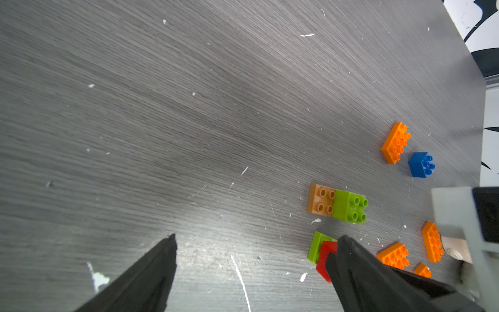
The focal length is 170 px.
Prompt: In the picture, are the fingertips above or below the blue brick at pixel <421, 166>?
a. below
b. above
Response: a

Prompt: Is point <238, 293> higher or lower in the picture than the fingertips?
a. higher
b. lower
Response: b

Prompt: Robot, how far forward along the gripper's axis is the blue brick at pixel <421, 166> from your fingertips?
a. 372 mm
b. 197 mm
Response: b

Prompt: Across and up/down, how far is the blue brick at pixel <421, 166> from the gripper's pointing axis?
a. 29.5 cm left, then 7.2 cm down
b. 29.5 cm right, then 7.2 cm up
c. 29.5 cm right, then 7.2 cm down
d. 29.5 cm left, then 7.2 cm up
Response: c

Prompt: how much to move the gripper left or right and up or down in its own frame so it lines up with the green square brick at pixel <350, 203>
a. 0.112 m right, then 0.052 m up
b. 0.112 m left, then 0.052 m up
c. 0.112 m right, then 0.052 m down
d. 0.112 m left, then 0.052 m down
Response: c

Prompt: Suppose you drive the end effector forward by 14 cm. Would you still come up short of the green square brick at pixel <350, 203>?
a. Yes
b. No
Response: b

